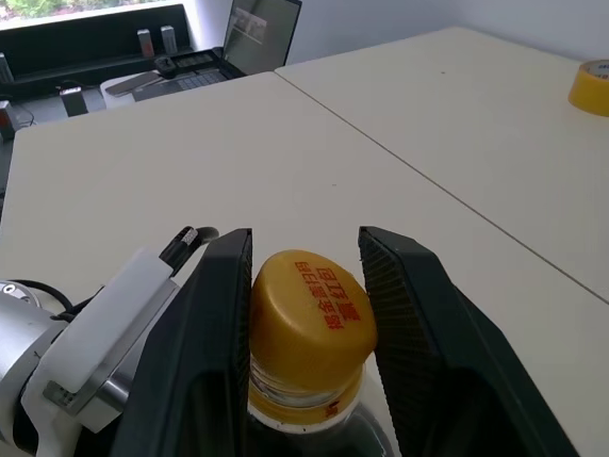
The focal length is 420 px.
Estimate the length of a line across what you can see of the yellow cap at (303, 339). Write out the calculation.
True span: about 2.7 cm
Endpoints: (286, 383), (335, 264)
Span in the image = sqrt((335 - 286)^2 + (383 - 264)^2) = 129 px
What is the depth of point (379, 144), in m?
0.478
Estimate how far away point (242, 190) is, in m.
0.419
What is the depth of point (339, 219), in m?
0.373
